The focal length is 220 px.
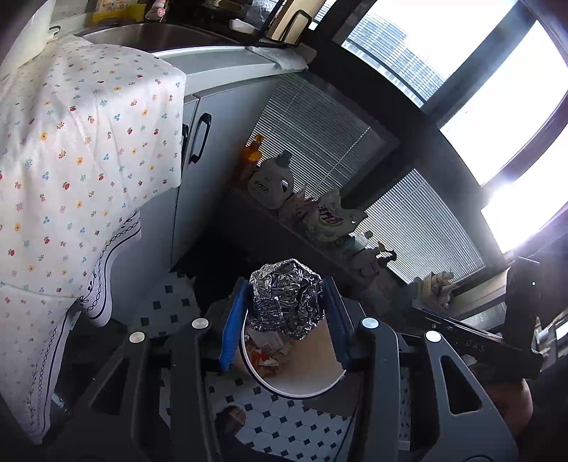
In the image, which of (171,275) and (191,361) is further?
(171,275)

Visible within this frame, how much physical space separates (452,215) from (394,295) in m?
0.503

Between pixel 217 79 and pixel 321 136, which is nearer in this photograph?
pixel 217 79

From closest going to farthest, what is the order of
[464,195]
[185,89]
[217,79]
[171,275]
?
[185,89] < [217,79] < [464,195] < [171,275]

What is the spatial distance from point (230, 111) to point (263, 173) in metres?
0.402

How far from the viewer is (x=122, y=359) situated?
49 mm

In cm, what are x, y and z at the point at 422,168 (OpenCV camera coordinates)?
(49.4, -21.0, 64.2)

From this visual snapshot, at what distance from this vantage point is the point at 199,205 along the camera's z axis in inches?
27.25

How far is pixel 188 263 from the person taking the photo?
0.988 meters

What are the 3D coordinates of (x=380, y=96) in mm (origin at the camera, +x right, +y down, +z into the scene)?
(304, -412, 550)

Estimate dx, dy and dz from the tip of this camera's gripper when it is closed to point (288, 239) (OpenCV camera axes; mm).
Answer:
(20, 17, 820)

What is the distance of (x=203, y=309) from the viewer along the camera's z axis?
915mm

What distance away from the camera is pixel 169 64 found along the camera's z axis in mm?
186

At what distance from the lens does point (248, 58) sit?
1.070 feet

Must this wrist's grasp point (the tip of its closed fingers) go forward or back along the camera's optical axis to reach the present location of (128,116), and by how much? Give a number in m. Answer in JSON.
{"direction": "forward", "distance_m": 0.025}

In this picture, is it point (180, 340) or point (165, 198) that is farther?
point (165, 198)

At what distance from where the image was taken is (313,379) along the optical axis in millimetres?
366

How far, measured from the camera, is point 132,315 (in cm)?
66.1

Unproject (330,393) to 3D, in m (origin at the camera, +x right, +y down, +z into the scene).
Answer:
(0.260, 0.917, 0.929)

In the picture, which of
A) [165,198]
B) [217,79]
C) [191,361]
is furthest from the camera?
[165,198]

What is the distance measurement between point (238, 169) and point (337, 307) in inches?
31.00

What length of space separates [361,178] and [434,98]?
1.377 feet

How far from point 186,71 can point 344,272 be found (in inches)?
36.70

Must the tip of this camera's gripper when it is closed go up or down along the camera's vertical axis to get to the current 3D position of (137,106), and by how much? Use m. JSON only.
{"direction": "up", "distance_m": 0.158}

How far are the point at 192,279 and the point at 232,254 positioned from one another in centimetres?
25.5

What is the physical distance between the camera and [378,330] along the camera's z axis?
0.220 feet

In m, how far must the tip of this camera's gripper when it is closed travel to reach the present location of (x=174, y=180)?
0.257
